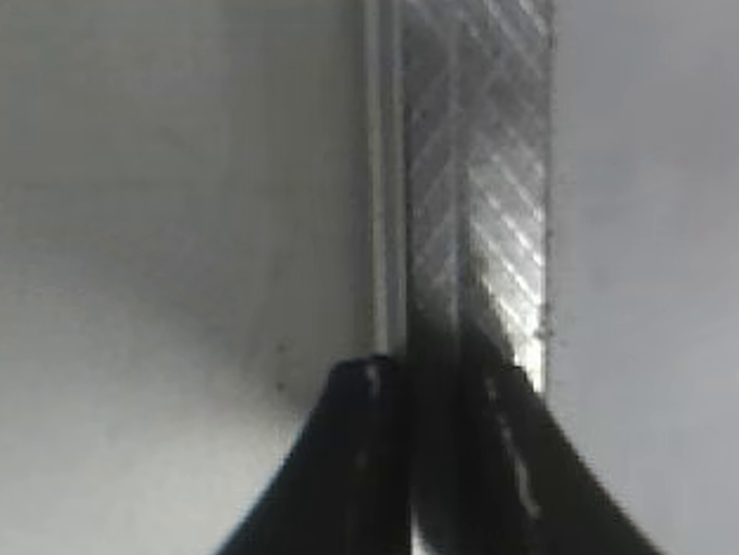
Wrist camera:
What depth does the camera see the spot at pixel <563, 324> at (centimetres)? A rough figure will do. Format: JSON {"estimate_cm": 12}
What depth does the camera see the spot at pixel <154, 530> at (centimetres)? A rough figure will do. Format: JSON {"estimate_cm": 13}
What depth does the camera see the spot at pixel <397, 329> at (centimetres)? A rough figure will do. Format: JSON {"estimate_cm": 11}
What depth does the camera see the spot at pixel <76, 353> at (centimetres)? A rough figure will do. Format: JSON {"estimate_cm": 12}
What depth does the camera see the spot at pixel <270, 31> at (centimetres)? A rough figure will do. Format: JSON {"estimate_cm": 11}
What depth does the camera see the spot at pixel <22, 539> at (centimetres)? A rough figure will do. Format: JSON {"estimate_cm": 12}
